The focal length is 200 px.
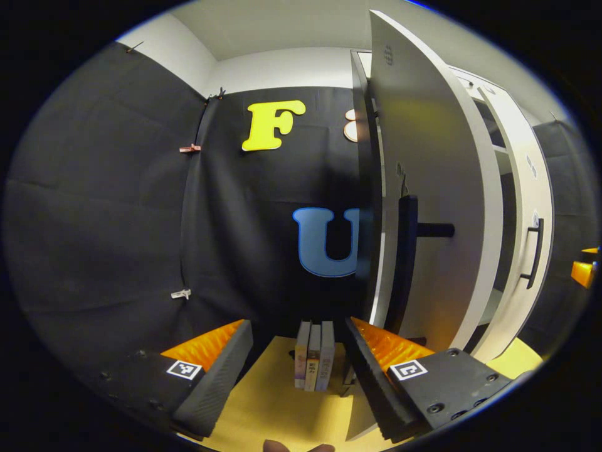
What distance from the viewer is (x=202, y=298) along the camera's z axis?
0.71 metres

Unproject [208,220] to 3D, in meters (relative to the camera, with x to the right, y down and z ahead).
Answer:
(-0.376, -0.026, 0.754)

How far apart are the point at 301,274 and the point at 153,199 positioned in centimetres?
64.2

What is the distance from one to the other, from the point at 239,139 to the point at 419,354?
953 millimetres

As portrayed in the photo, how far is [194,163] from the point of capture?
2.444ft

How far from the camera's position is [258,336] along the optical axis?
0.74 metres

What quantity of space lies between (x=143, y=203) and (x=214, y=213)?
302mm

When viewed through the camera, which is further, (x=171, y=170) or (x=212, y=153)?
(x=212, y=153)

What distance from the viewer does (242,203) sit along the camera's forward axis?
77.3cm

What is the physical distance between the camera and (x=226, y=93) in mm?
841

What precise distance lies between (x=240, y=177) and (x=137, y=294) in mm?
648

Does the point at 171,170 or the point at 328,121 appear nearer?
the point at 171,170

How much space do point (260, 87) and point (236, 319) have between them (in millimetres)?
1315

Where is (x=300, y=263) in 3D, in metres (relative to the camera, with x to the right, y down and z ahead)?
(-0.004, 0.162, 0.752)

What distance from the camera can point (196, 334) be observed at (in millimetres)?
669

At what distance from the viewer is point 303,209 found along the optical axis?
764 millimetres

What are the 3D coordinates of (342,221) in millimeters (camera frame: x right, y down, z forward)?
(155, -18, 745)

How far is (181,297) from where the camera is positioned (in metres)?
0.65

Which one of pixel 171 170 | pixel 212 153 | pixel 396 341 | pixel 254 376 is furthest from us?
pixel 212 153

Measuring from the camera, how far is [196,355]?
76 mm

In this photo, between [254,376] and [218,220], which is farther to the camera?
[218,220]

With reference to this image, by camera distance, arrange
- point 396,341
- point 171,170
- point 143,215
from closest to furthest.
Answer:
point 396,341 → point 143,215 → point 171,170

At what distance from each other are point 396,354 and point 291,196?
0.73 meters
